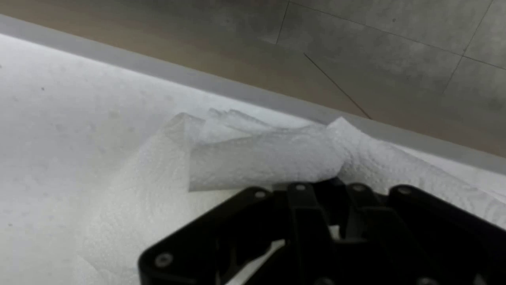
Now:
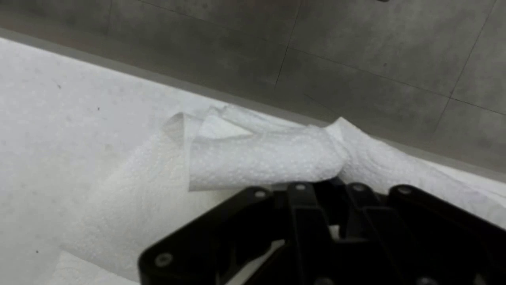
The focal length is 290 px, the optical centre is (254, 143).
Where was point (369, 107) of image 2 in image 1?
[375, 67]
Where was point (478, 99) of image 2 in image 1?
[494, 57]
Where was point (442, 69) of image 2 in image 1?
[457, 24]
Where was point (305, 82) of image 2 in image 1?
[307, 40]
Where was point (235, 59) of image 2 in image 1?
[233, 16]
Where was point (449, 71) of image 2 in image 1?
[464, 26]
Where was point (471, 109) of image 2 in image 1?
[484, 68]
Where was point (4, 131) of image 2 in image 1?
out of view
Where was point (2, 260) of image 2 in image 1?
out of view
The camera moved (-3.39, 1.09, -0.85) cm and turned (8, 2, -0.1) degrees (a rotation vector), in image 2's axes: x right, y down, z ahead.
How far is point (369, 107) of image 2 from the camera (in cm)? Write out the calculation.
In image 1: (375, 67)
Lens distortion: small
Without the rotation = (375, 67) rotated by (-8, -2, 0.1) degrees = (360, 110)
Disparity in x = 360 - 369 = -9 px, too small to triangulate
Estimated depth ≈ 99.1 cm
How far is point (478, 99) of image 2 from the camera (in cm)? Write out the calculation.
In image 1: (494, 57)
Lens distortion: small
Without the rotation = (494, 57) rotated by (-8, -2, 0.1) degrees = (471, 102)
Disparity in x = 471 - 478 = -7 px, too small to triangulate
Estimated depth ≈ 97.7 cm
